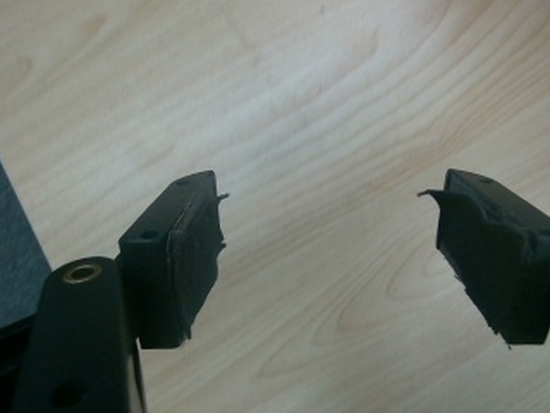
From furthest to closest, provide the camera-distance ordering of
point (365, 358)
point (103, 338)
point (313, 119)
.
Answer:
point (313, 119)
point (365, 358)
point (103, 338)

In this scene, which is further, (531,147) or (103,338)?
(531,147)

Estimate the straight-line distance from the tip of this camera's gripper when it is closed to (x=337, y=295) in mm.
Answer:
98

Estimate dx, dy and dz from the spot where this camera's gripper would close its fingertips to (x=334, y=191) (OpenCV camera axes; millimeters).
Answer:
(18, -3, 90)

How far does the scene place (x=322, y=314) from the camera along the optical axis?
0.188 m

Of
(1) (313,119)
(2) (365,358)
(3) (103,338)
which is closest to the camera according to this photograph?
(3) (103,338)

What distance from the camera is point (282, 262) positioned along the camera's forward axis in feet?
0.638

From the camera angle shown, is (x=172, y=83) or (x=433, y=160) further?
(x=172, y=83)

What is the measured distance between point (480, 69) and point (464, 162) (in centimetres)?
5.5

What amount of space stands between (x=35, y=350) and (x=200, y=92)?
0.583ft

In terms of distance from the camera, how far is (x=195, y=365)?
192mm

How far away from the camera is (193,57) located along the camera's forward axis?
0.218 m

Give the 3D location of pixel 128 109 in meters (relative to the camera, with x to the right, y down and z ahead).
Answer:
(-0.082, -0.055, 0.218)

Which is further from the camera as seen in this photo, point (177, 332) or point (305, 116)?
point (305, 116)

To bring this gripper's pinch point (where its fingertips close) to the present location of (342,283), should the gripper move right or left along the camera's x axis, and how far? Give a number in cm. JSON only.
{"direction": "right", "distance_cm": 2.1}

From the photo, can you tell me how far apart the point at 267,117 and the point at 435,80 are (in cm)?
9.6

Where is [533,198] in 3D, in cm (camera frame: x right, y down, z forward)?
(13.6, -0.4, 18.4)

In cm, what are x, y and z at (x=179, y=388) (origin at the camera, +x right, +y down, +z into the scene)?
(-4.7, 9.1, 19.1)

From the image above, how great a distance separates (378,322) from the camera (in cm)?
18.4

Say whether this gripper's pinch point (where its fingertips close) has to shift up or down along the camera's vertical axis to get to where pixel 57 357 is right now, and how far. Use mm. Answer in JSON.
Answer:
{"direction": "down", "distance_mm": 27}

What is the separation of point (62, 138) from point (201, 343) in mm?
138

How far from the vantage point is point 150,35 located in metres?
0.223

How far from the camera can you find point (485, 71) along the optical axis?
0.197m

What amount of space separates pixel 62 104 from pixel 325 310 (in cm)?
18.8

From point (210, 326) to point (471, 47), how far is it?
208mm

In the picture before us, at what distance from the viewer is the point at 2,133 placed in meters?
0.225

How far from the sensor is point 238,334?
19.2cm
